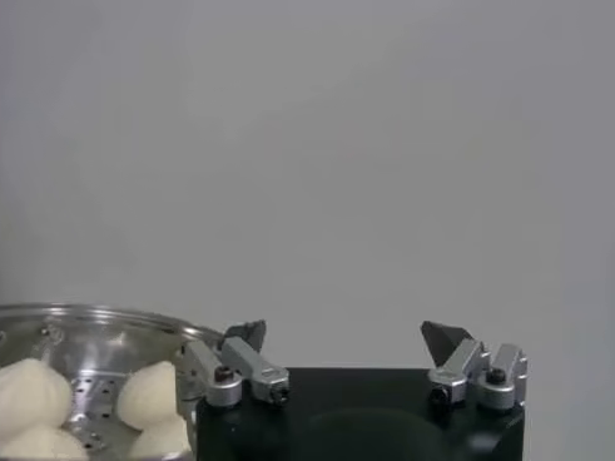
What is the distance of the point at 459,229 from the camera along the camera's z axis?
0.481 m

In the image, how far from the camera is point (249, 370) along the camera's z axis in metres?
0.156

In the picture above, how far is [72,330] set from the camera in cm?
44.9

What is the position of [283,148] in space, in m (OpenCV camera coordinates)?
(-0.036, -0.125, 0.628)

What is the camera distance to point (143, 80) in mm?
826

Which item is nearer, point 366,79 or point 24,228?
point 366,79

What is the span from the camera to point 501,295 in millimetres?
450

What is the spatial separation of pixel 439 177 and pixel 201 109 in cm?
44.5

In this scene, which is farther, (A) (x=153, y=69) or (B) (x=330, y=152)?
(A) (x=153, y=69)

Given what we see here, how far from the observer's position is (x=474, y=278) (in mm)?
467

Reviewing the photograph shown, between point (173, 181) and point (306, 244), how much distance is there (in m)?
0.306

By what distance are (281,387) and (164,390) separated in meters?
0.286

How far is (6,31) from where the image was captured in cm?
102.2

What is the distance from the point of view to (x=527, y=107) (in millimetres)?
470

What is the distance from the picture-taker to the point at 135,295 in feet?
2.485

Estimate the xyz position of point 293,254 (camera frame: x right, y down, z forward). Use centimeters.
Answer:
(-1.9, 3.5, 59.5)

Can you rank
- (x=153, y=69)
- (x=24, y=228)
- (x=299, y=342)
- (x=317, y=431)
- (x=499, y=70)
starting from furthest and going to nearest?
(x=24, y=228) > (x=153, y=69) > (x=299, y=342) > (x=499, y=70) > (x=317, y=431)

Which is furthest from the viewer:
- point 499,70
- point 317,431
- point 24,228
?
point 24,228

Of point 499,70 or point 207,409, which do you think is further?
point 499,70

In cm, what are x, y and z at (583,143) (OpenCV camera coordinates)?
(30.5, -9.6, 43.6)

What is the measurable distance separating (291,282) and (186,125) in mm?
361

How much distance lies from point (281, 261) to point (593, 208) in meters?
0.396

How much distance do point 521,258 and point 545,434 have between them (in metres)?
0.186
